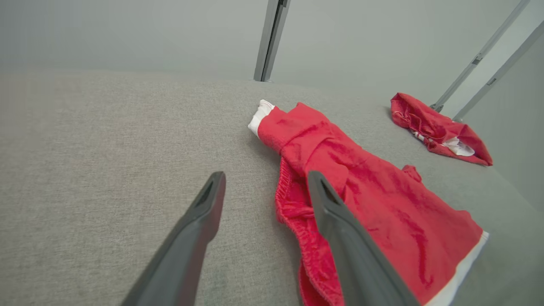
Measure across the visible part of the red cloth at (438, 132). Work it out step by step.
Actual size ≈ 24.2 cm
Edge pixels: (391, 108), (492, 160)
Size in the image = √((492 - 391)² + (160 - 108)²) = 114 px
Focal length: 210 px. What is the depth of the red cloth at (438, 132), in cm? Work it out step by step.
Distance = focal length · actual size / size in the image = 210 · 24.2 / 114 = 44.6 cm
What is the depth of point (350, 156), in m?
0.258
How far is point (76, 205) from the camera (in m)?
0.179
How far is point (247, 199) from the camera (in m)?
0.226
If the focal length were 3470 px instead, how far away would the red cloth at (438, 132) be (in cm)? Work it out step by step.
Distance = focal length · actual size / size in the image = 3470 · 24.2 / 114 = 736.6 cm
